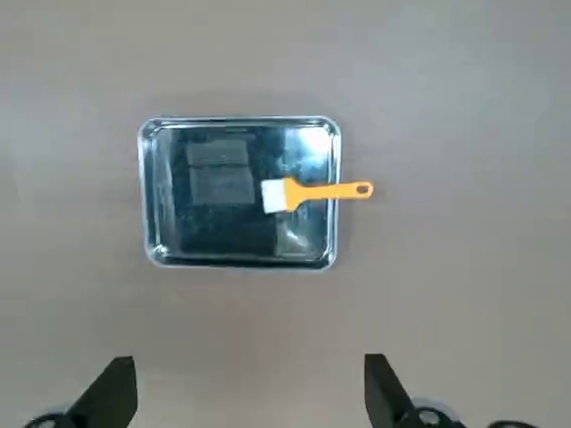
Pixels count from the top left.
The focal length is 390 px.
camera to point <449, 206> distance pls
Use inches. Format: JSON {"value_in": 20.4}
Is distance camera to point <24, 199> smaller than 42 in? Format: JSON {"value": true}
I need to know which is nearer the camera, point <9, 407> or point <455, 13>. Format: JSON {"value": "point <455, 13>"}
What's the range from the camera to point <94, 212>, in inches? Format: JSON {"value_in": 21.9}
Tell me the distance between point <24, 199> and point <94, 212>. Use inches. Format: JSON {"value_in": 4.4}
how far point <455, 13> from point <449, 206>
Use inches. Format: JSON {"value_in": 9.4}
